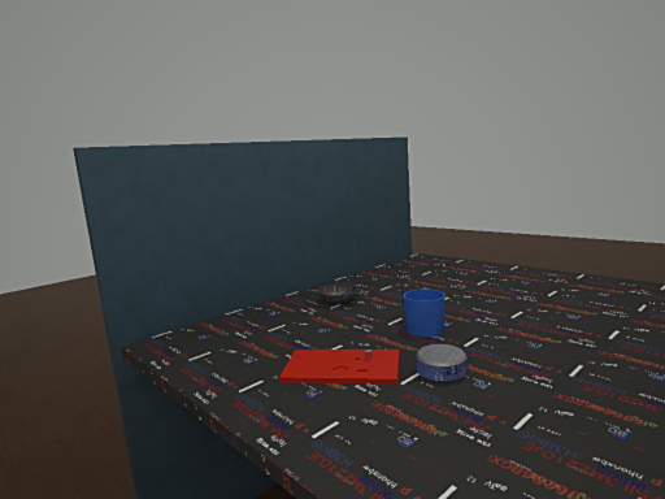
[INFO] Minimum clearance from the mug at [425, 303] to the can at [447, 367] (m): 0.11
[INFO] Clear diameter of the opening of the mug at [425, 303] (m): 0.08
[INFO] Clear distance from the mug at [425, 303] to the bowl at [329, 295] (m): 0.17
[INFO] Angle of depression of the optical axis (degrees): 11
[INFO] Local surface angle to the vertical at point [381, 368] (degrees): 90
